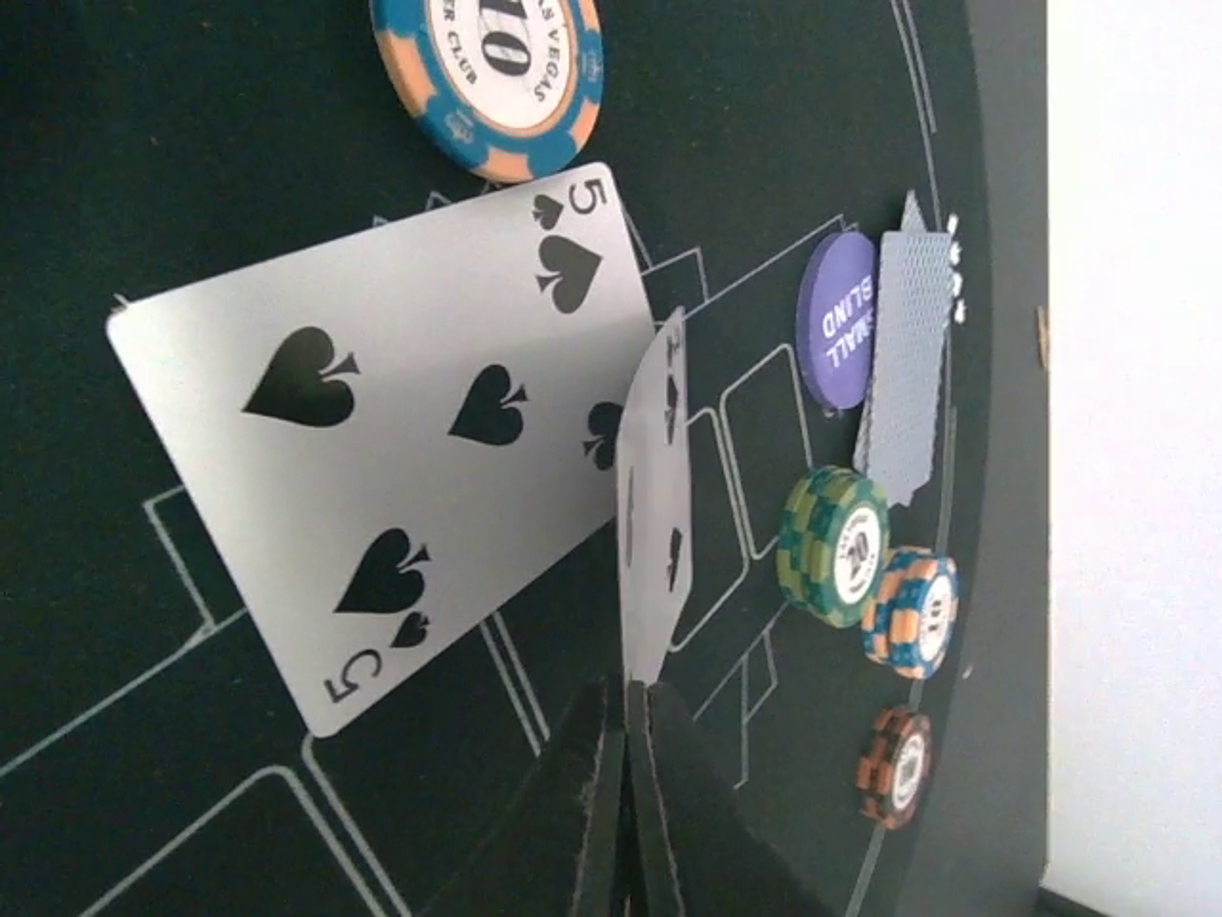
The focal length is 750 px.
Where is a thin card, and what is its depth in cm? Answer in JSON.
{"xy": [384, 405], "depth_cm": 10.4}
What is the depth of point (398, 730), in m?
0.112
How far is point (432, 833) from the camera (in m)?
0.119
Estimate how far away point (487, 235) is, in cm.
11.3
